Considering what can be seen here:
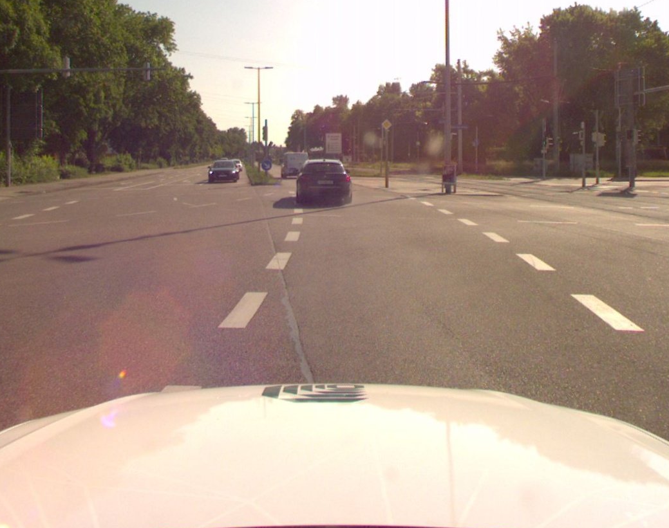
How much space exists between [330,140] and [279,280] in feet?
217

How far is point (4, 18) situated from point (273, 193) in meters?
15.1

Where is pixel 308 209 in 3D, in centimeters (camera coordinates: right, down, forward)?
(-85, -171, 1927)

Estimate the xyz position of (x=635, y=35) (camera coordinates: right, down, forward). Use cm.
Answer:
(3470, -2613, 7046)

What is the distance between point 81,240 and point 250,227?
359cm

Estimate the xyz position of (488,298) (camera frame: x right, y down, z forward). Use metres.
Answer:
(1.67, 0.33, 7.16)

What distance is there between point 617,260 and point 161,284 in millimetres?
6844

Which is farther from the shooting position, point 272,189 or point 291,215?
point 272,189

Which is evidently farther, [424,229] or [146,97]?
[146,97]

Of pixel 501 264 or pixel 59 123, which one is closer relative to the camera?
pixel 501 264

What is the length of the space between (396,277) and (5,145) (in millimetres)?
35745

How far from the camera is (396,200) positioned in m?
22.8

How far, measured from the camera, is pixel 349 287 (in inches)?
305

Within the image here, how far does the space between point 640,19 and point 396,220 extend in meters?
68.5

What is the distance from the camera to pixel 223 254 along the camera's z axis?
10.1 meters

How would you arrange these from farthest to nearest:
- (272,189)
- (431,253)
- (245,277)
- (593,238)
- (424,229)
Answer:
1. (272,189)
2. (424,229)
3. (593,238)
4. (431,253)
5. (245,277)

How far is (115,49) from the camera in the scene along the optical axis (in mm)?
35310

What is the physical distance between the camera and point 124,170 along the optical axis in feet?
226

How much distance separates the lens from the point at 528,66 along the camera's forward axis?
2750 inches

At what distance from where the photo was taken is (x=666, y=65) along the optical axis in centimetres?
6722

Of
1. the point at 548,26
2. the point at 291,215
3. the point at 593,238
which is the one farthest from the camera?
the point at 548,26

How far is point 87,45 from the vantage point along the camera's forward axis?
114 ft

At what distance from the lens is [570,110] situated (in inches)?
2844
